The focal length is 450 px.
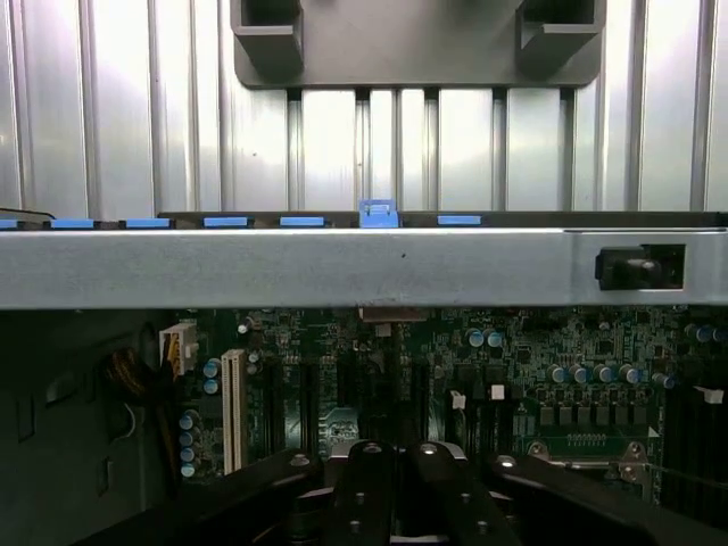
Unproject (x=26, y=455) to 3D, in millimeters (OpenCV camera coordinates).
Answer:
(-113, 59, 149)

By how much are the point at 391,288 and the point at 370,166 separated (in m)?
0.181

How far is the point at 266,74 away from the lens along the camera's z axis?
256 millimetres

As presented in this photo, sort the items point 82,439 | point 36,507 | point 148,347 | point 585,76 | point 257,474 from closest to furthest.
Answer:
point 257,474 < point 36,507 < point 82,439 < point 148,347 < point 585,76

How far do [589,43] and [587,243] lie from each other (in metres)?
0.219

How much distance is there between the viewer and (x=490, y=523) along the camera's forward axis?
7.6cm

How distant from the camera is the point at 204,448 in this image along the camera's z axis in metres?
0.251

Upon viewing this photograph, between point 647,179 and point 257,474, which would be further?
point 647,179

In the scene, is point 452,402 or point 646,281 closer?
point 646,281

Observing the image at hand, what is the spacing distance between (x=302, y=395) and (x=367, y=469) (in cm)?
15.6

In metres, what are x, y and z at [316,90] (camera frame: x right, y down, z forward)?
(-0.027, -0.111, 0.262)

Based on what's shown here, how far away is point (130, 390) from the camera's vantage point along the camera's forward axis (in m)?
0.182

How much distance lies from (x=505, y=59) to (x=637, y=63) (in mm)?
79

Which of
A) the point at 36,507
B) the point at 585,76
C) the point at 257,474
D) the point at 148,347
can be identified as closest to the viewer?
the point at 257,474

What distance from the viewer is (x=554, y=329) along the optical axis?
247mm

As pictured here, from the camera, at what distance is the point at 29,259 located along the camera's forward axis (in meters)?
0.096

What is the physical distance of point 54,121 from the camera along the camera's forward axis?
26.3cm

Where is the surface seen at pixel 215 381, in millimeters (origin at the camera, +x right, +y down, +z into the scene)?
(-80, 56, 243)

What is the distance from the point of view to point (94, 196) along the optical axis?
264 millimetres

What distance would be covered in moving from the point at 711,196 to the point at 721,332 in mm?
81

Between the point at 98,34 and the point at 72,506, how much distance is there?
25.2 cm

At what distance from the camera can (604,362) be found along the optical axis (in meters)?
0.249

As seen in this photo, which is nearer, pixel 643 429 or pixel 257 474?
pixel 257 474
